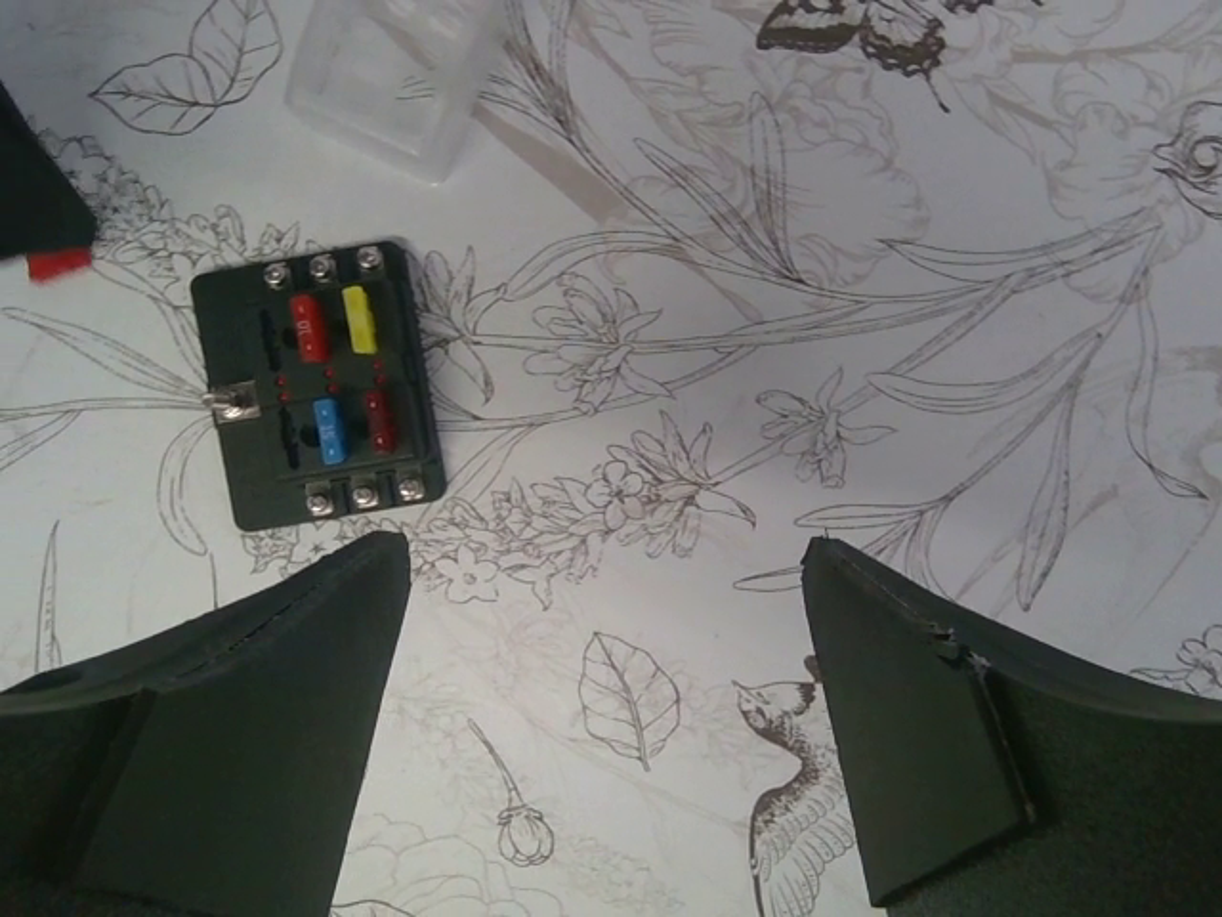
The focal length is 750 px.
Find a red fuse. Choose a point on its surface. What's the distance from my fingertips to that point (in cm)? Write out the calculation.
Where the fingertips would meet: pixel (588, 553), depth ≈ 14.9 cm
Red fuse: pixel (308, 310), depth ≈ 21.6 cm
Forward = object depth − fingertip depth = 21.6 − 14.9 = 6.7 cm
Right of the fingertips ≈ -8.4 cm
Down from the fingertips ≈ -6.2 cm
Total distance = √(forward² + right² + down²) = √(6.7² + (-8.4)² + (-6.2)²) = 12.4 cm
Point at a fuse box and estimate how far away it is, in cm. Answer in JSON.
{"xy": [319, 405], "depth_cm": 21.9}
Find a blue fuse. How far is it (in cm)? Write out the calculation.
Position in the image: (333, 440)
Edges: (325, 398), (336, 464)
Span in pixels = √((336 − 325)² + (464 − 398)²) = 67 px
True span ≈ 2.0 cm
Depth = focal length × true span ÷ span in pixels = 750 × 2.0 ÷ 67 = 22.4 cm
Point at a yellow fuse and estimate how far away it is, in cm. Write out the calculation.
Position in the image: (363, 333)
Edges: (354, 287), (366, 351)
Span in pixels = √((366 − 354)² + (351 − 287)²) = 65 px
True span ≈ 1.9 cm
Depth = focal length × true span ÷ span in pixels = 750 × 1.9 ÷ 65 = 21.9 cm
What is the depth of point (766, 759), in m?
0.255
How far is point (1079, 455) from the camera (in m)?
0.249
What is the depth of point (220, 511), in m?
0.250
